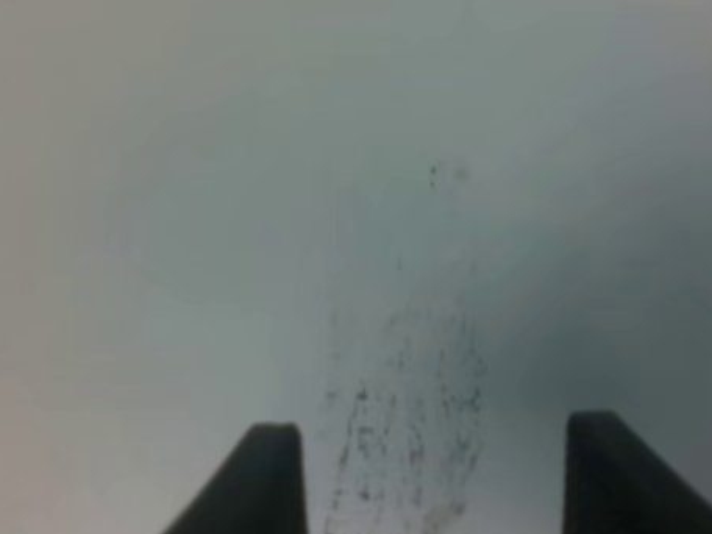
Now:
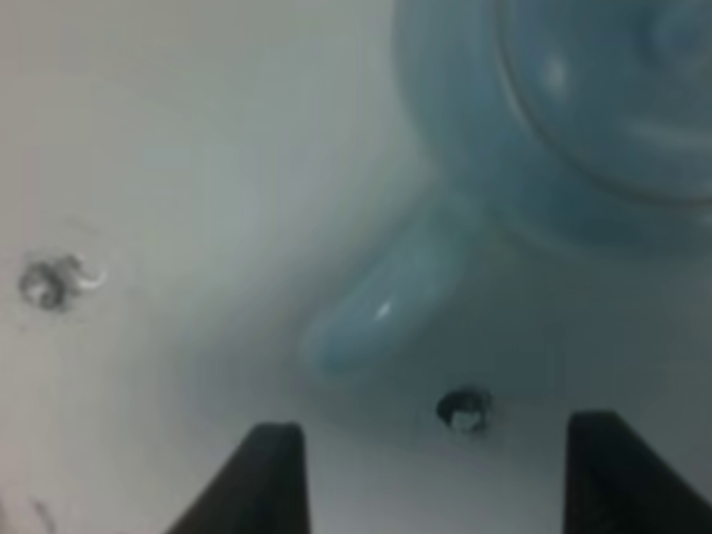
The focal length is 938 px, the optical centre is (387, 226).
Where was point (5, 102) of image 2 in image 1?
out of view
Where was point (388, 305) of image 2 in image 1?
out of view
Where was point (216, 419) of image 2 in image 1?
out of view
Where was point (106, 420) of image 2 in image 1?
out of view
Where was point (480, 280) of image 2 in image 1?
out of view
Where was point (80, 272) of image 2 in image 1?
out of view
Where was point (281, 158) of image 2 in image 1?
out of view
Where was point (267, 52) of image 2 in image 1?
out of view
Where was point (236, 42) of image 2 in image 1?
out of view
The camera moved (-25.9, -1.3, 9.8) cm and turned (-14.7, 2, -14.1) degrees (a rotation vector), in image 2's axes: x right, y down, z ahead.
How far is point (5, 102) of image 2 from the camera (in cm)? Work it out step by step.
Match in image 1: out of view, so can't triangulate
Estimated depth: about 18.0 cm
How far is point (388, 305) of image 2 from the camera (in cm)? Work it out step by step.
Match in image 1: out of view, so can't triangulate
Estimated depth: about 18.7 cm
